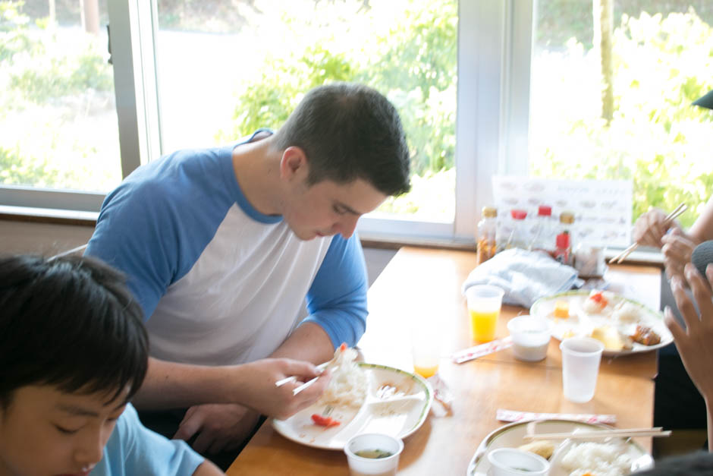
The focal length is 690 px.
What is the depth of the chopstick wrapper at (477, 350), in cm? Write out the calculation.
Endpoints: (452, 360), (511, 340)
Real size ~ 14.1 cm
Apparent size = sqrt((511 - 452)**2 + (360 - 340)**2) = 62 px
Distance = focal length * real size / apparent size = 690 * 14.1 / 62 = 156.9 cm
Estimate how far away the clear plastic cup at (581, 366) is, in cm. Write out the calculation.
Endpoints: (581, 336), (581, 403)
Real size ~ 12.5 cm
Apparent size = 403 - 336 = 67 px
Distance = focal length * real size / apparent size = 690 * 12.5 / 67 = 128.7 cm
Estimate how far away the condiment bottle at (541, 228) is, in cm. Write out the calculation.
Endpoints: (542, 204), (541, 250)
Real size ~ 14.4 cm
Apparent size = sqrt((542 - 541)**2 + (250 - 204)**2) = 46 px
Distance = focal length * real size / apparent size = 690 * 14.4 / 46 = 216.0 cm
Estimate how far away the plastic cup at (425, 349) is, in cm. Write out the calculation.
Endpoints: (426, 319), (426, 378)
Real size ~ 12.0 cm
Apparent size = 378 - 319 = 59 px
Distance = focal length * real size / apparent size = 690 * 12.0 / 59 = 140.3 cm
